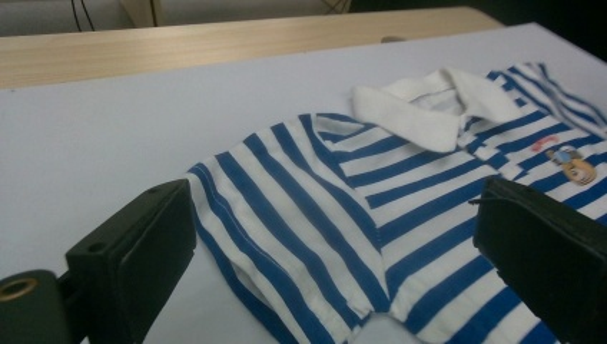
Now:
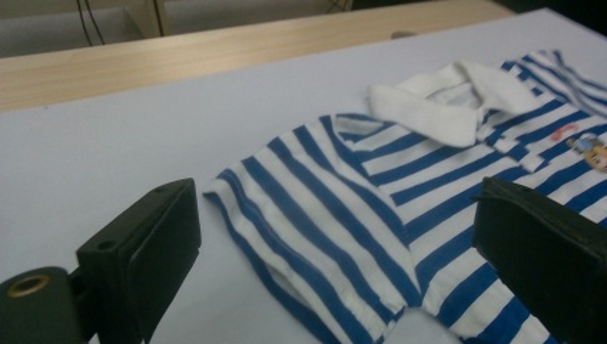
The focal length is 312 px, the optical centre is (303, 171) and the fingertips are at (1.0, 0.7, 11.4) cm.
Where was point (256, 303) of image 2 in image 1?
[217, 302]
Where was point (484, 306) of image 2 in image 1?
[452, 313]
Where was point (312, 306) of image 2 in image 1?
[275, 307]
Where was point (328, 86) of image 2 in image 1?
[312, 85]
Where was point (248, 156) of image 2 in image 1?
[222, 152]
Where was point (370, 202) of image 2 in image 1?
[344, 204]
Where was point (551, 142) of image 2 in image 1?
[531, 152]
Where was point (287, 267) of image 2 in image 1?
[252, 266]
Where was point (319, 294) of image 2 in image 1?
[283, 295]
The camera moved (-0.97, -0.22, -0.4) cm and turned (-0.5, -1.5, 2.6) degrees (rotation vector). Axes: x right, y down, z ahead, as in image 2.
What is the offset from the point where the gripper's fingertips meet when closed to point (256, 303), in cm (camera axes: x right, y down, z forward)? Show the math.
In image 1: (217, 302)
Lens distortion: small
Without the rotation = (217, 302) rotated by (0.5, 1.5, -2.6) degrees = (232, 302)
Disparity in x = 232 - 256 = -24 px
Pixels from centre = 232 - 303 = -71 px
Depth = (focal length * move right - pixels from centre * move ahead) / disparity = (312 * (-0.97) - (-71) * (-0.4)) / (-24) = (-302.64 - 28.4) / (-24) = -331.04 / (-24) = 13.8 cm
Right of the camera = (x - centre x) * depth / focal length = (256 - 303) * 13.8 / 312 = -2.1 cm
Down from the camera = (y - centre y) * depth / focal length = (303 - 171) * 13.8 / 312 = 5.8 cm
Offset = (right, down, depth) - fingertips = (-2.1, 5.8, 13.8) - (1.0, 0.7, 11.4) = (-3.1, 5.1, 2.4) cm
Would the fingertips close on that exact spot? no
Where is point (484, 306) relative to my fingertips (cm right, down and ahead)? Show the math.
In image 1: (452, 313)
Lens distortion: small
Without the rotation = (452, 313) rotated by (0.5, 1.5, -2.6) degrees = (468, 304)
Disparity in x = 468 - 484 = -16 px
Pixels from centre = 468 - 303 = 165 px
Depth = (focal length * move right - pixels from centre * move ahead) / disparity = (312 * (-0.97) - 165 * (-0.4)) / (-16) = (-302.64 - (-66)) / (-16) = -236.64 / (-16) = 14.8 cm
Right of the camera = (x - centre x) * depth / focal length = (484 - 303) * 14.8 / 312 = 8.6 cm
Down from the camera = (y - centre y) * depth / focal length = (306 - 171) * 14.8 / 312 = 6.4 cm
Offset = (right, down, depth) - fingertips = (8.6, 6.4, 14.8) - (1.0, 0.7, 11.4) = (7.6, 5.7, 3.4) cm
Would the fingertips close on that exact spot? no
